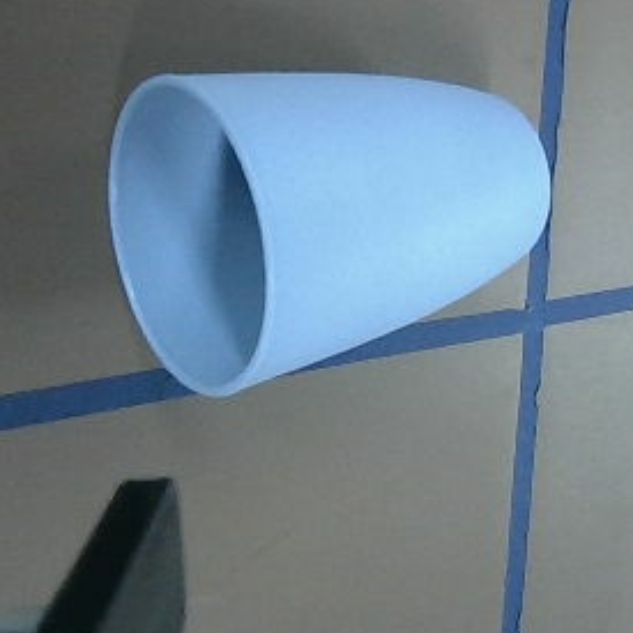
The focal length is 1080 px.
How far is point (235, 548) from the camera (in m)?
0.34
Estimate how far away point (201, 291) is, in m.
0.29
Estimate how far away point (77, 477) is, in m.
0.30
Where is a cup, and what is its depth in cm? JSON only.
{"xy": [300, 212], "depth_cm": 24.0}
